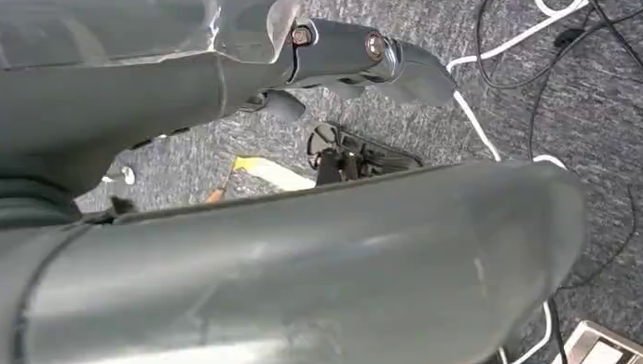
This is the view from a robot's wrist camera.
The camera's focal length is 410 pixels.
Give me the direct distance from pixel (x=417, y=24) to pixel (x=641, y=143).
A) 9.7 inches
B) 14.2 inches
B
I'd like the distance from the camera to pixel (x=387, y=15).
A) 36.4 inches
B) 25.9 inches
B
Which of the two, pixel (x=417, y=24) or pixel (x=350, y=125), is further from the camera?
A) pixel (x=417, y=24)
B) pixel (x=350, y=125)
B
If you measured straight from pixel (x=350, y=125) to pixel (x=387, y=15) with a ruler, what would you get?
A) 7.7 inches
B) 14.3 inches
A
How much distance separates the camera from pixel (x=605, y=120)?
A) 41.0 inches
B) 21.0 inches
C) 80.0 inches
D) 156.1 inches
B
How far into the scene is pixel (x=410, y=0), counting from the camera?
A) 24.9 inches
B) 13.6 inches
A
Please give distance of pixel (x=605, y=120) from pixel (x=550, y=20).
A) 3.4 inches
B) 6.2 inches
B
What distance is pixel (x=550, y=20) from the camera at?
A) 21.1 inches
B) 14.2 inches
A
